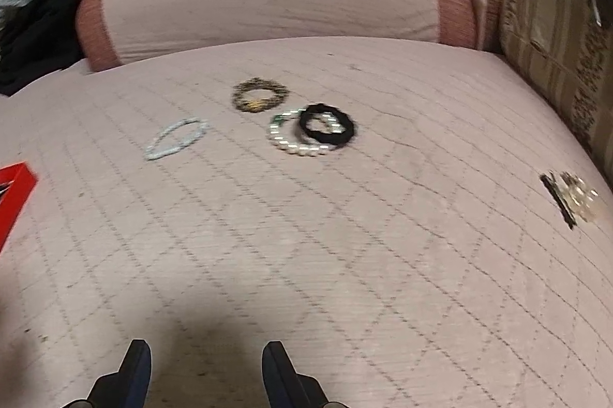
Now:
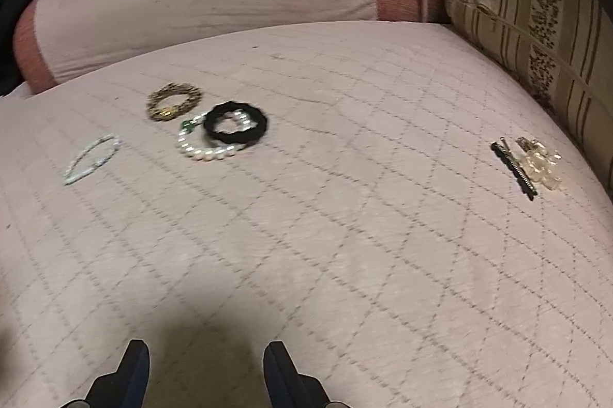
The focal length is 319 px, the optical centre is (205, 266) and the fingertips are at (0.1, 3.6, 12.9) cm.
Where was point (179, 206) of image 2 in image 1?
[278, 194]
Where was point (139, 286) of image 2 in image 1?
[240, 266]
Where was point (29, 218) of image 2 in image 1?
[107, 189]
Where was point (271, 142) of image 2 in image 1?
[358, 147]
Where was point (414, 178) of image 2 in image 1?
[481, 198]
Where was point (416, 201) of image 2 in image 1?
[483, 218]
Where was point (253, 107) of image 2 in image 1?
[341, 112]
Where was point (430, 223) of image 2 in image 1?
[494, 238]
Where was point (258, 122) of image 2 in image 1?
[346, 127]
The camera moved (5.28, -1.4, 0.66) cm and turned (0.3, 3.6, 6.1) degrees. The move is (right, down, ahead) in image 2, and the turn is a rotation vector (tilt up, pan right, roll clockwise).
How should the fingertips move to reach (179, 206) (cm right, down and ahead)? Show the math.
Same point in image 1: (278, 194)
Lens distortion: small
Without the rotation = (278, 194) rotated by (-0.3, -3.6, -6.1) degrees = (249, 190)
Disparity in x = 249 − 179 = 70 px
Pixels from centre = 249 − 205 = 44 px
Depth = (focal length × move right − pixels from centre × move ahead) / disparity = (319 × 5.28 − 44 × 0.66) / 70 = (1684.32 − 29.04) / 70 = 1655.28 / 70 = 23.6 cm
Right of the camera = (x − centre x) × depth / focal length = (179 − 205) × 23.6 / 319 = -1.9 cm
Down from the camera = (y − centre y) × depth / focal length = (206 − 266) × 23.6 / 319 = -4.4 cm
Offset = (right, down, depth) − fingertips = (-1.9, -4.4, 23.6) − (0.1, 3.6, 12.9) = (-2.0, -8.0, 10.7) cm
Between the fingers? no
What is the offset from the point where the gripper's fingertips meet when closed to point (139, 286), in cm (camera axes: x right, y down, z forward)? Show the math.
Same point in image 1: (240, 266)
Lens distortion: small
Without the rotation = (240, 266) rotated by (-0.3, -3.6, -6.1) degrees = (220, 265)
Disparity in x = 220 − 139 = 81 px
Pixels from centre = 220 − 205 = 15 px
Depth = (focal length × move right − pixels from centre × move ahead) / disparity = (319 × 5.28 − 15 × 0.66) / 81 = (1684.32 − 9.9) / 81 = 1674.42 / 81 = 20.7 cm
Right of the camera = (x − centre x) × depth / focal length = (139 − 205) × 20.7 / 319 = -4.3 cm
Down from the camera = (y − centre y) × depth / focal length = (286 − 266) × 20.7 / 319 = 1.3 cm
Offset = (right, down, depth) − fingertips = (-4.3, 1.3, 20.7) − (0.1, 3.6, 12.9) = (-4.4, -2.3, 7.8) cm
Between the fingers? no
